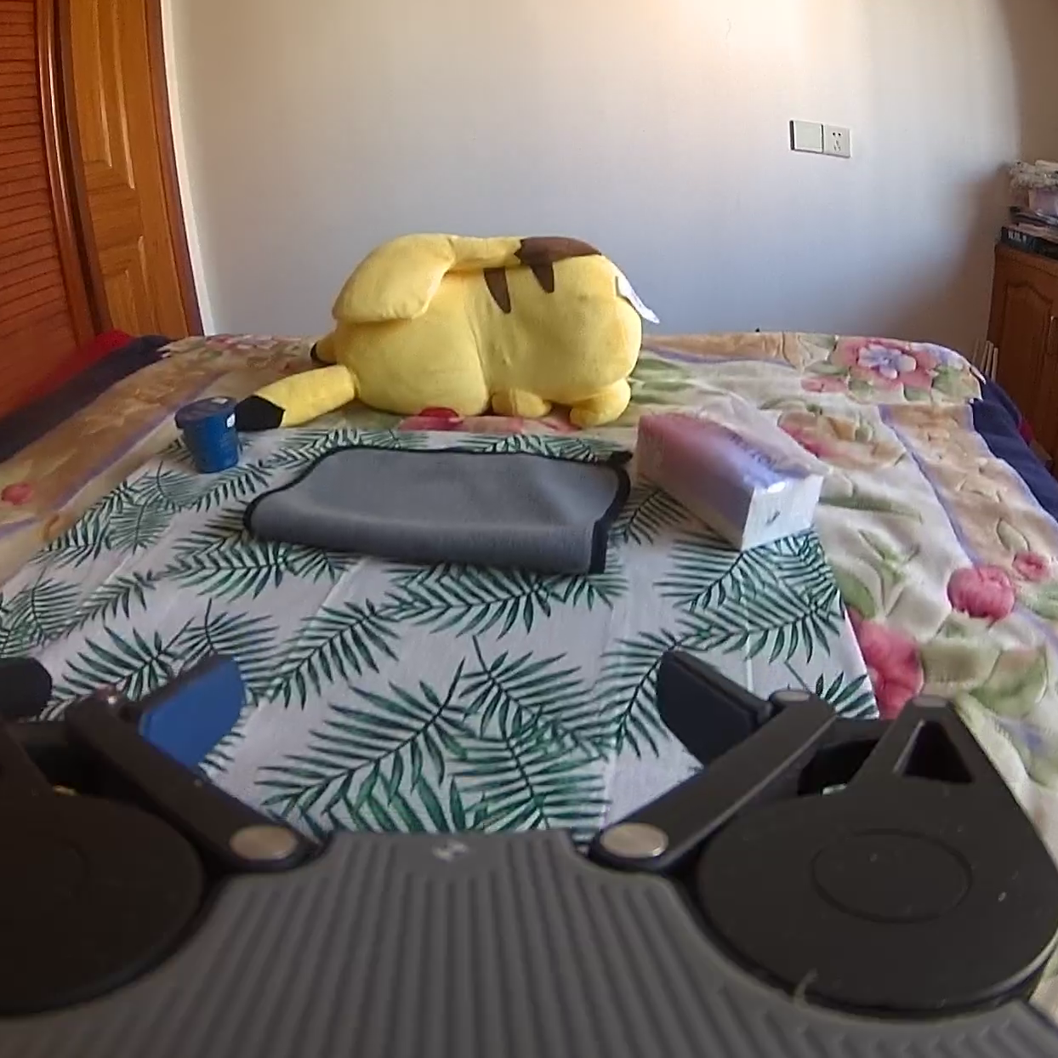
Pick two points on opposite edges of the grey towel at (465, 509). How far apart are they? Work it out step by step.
Real span ≈ 28.7 cm
Edges: (253, 501), (615, 516)
Span in the image = √((615 - 253)² + (516 - 501)²) = 362 px
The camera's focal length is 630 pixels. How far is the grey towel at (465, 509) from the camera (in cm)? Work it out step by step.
Distance from the camera = focal length × real span / span in the image = 630 × 28.7 / 362 = 49.9 cm
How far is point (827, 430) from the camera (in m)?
0.642
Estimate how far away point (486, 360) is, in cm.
71.6
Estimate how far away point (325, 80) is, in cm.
146.1
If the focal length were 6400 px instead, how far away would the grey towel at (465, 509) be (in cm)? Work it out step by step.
Distance from the camera = focal length × real span / span in the image = 6400 × 28.7 / 362 = 507.4 cm
